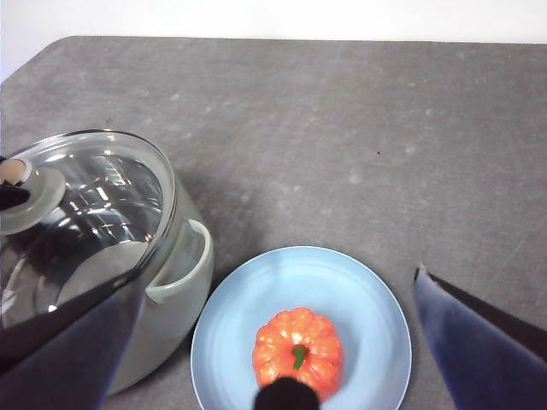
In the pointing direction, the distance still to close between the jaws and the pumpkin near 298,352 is 128 millimeters.
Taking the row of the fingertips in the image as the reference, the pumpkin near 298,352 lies below it.
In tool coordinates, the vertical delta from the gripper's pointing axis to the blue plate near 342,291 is 155 millimeters down.
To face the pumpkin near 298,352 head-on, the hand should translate 15 millimeters right and 148 millimeters down.
